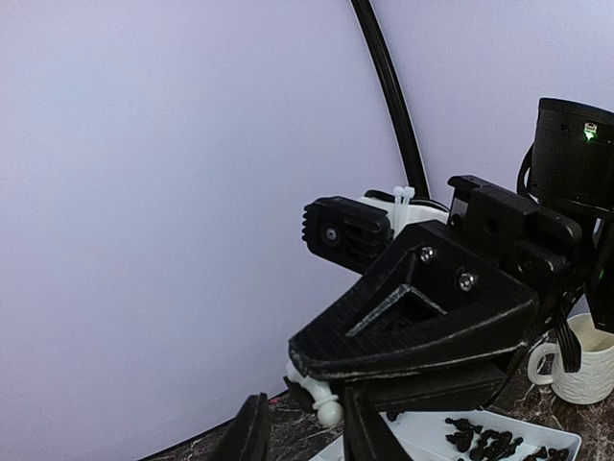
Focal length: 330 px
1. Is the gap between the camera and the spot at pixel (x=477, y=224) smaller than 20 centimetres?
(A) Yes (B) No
A
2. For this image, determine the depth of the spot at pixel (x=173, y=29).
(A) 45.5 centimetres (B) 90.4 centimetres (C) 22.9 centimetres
A
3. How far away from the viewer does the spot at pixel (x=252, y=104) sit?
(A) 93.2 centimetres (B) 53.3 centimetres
B
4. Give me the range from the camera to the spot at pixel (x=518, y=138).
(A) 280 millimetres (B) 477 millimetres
B
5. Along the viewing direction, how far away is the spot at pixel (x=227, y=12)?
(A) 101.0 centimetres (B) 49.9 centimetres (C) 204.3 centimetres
B
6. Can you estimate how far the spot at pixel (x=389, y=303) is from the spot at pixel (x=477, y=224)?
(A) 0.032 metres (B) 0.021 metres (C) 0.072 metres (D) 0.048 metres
D
